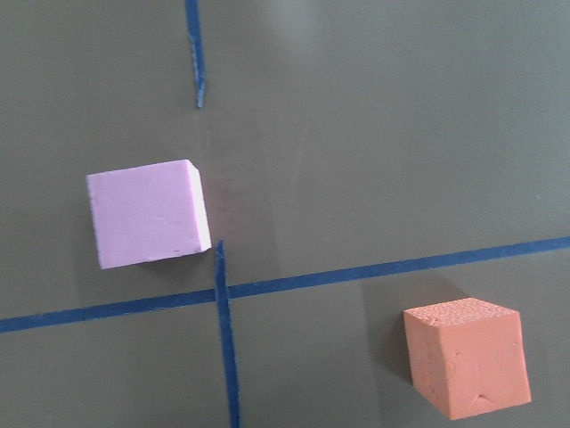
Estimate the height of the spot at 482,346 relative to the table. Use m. 0.059 m.
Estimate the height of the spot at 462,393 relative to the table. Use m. 0.061 m.
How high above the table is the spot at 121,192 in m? 0.059 m.
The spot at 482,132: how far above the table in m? 0.000 m.
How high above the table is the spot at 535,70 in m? 0.000 m.
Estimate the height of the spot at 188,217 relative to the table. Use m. 0.059 m.
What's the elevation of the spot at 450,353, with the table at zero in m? 0.059 m.
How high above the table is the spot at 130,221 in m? 0.059 m.
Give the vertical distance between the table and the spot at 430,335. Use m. 0.046 m.
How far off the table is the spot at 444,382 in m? 0.057 m.
